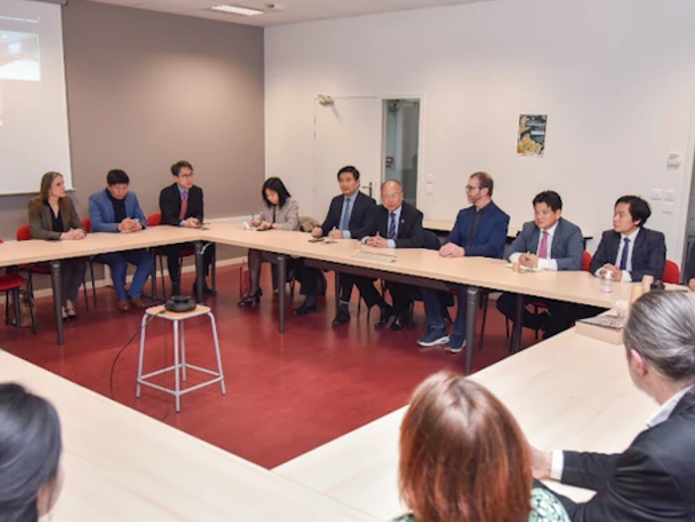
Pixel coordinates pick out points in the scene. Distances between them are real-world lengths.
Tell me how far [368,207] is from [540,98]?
6.57 feet

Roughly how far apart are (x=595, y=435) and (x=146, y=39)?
6.73m

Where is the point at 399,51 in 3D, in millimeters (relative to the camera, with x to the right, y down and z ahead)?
(576, -2325, 7526)

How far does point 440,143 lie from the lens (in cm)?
736

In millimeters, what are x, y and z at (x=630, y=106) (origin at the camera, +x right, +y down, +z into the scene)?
(2534, -1384, 6087)

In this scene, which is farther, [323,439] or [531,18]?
[531,18]

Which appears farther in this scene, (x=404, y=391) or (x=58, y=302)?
(x=58, y=302)

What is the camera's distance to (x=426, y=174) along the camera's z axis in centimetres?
753

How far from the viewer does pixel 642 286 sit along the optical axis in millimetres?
4052

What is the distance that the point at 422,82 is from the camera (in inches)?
291

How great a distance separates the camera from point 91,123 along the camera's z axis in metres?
7.03

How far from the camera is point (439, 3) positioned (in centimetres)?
694

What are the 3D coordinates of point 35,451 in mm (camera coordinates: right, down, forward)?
(-490, 299, 1028)

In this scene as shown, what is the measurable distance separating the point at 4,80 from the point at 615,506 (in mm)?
6579

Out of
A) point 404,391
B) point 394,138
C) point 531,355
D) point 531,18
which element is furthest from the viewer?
point 394,138

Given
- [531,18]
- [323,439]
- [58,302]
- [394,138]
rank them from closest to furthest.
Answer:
[323,439]
[58,302]
[531,18]
[394,138]

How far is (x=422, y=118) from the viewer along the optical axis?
293 inches

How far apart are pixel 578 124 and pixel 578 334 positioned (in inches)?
139

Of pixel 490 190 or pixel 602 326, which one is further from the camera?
pixel 490 190

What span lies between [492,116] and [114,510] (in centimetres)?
603

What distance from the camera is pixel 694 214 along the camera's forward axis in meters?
6.68

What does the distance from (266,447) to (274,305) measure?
123 inches

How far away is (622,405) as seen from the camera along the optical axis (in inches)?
98.2
